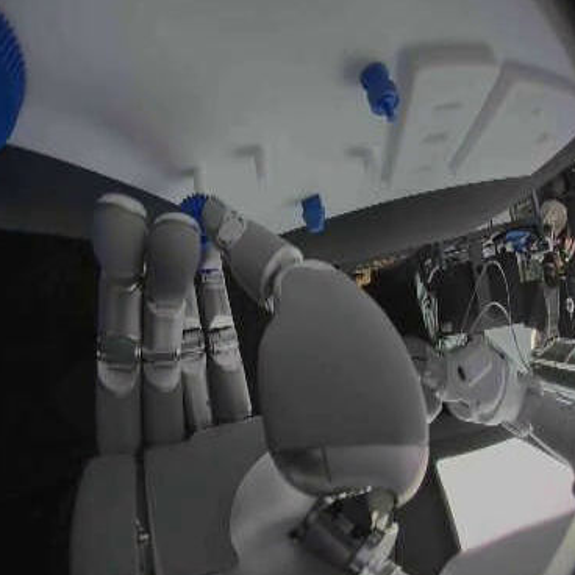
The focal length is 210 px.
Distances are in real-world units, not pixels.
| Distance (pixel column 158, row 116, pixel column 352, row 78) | 3.6 in |
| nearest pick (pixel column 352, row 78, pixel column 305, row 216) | pixel column 352, row 78 |
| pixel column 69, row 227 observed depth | 4.6 in |
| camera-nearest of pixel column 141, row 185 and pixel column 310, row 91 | pixel column 310, row 91 |
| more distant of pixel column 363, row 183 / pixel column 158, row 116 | pixel column 363, row 183 |
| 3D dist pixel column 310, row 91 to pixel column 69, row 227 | 8.3 in |
